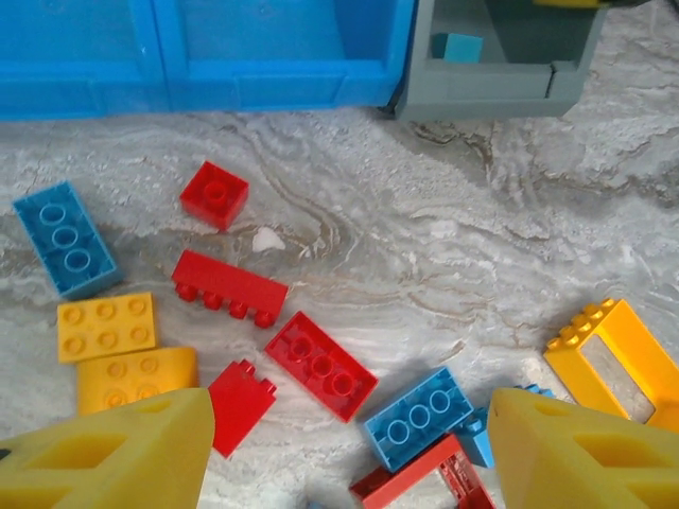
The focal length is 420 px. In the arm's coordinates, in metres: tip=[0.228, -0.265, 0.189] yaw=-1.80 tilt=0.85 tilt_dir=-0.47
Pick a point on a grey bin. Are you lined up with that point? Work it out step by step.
Grey bin: pixel (528, 73)
Going straight down, the gripper lands at: (276, 415)
Gap right in the image ≈ 0.167 m
Gap up in the image ≈ 0.238 m
Image right, in the arm's axes = (cos(yaw), sin(yaw)) = (cos(-1.80), sin(-1.80)) = (-0.227, -0.974)
Image up, in the arm's axes = (-sin(yaw), cos(yaw)) = (0.974, -0.227)
Move = gap right · image right + gap up · image up = 0.167 · (-0.227, -0.974) + 0.238 · (0.974, -0.227) = (0.194, -0.217) m
New position = tip + move = (0.228, -0.265) + (0.194, -0.217) = (0.422, -0.482) m
Length of the move = √(0.194² + (-0.217)²) = 0.291 m
Lined up (within 0.02 m)? 0.291 ≥ 0.02, so no
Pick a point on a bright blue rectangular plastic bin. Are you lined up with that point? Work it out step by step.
Bright blue rectangular plastic bin: pixel (347, 47)
Going straight down, the gripper lands at: (276, 415)
Gap right in the image ≈ 0.040 m
Gap up in the image ≈ 0.283 m
Image right, in the arm's axes = (cos(yaw), sin(yaw)) = (cos(-1.80), sin(-1.80)) = (-0.227, -0.974)
Image up, in the arm's axes = (-sin(yaw), cos(yaw)) = (0.974, -0.227)
Move = gap right · image right + gap up · image up = 0.040 · (-0.227, -0.974) + 0.283 · (0.974, -0.227) = (0.267, -0.103) m
New position = tip + move = (0.228, -0.265) + (0.267, -0.103) = (0.495, -0.368) m
Length of the move = √(0.267² + (-0.103)²) = 0.286 m
Lined up (within 0.02 m)? 0.286 ≥ 0.02, so no
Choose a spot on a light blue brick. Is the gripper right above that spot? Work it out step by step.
Light blue brick: pixel (76, 259)
Going straight down, the gripper lands at: (276, 415)
Gap right in the image ≈ -0.120 m
Gap up in the image ≈ 0.082 m
Image right, in the arm's axes = (cos(yaw), sin(yaw)) = (cos(-1.80), sin(-1.80)) = (-0.227, -0.974)
Image up, in the arm's axes = (-sin(yaw), cos(yaw)) = (0.974, -0.227)
Move = gap right · image right + gap up · image up = -0.120 · (-0.227, -0.974) + 0.082 · (0.974, -0.227) = (0.107, 0.098) m
New position = tip + move = (0.228, -0.265) + (0.107, 0.098) = (0.335, -0.167) m
Length of the move = √(0.107² + 0.098²) = 0.145 m
Lined up (within 0.02 m)? 0.145 ≥ 0.02, so no
